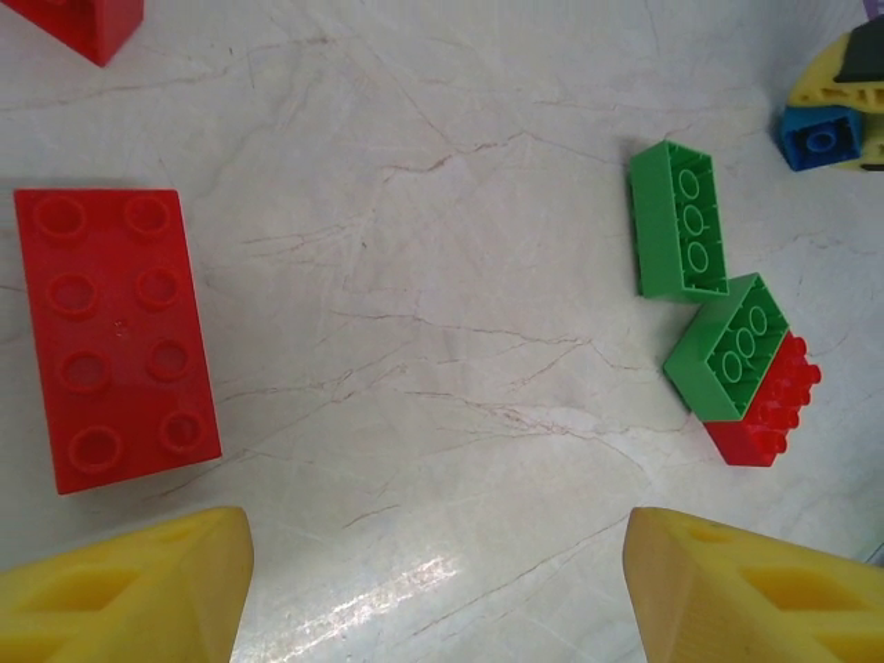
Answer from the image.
Query: Please report the distance between the fingertips and the blue lego seen at (818,137). (in inches)
Result: The gap is 13.5 inches.
Query: Horizontal alignment with the green brick seen at (716,366) requires moving which way, left or right?
Result: I'm going with right.
Query: Along the gripper's pointing direction, how far is the fingertip plane from the green brick seen at (716,366)? (in inches)
Result: 4.9 inches more.
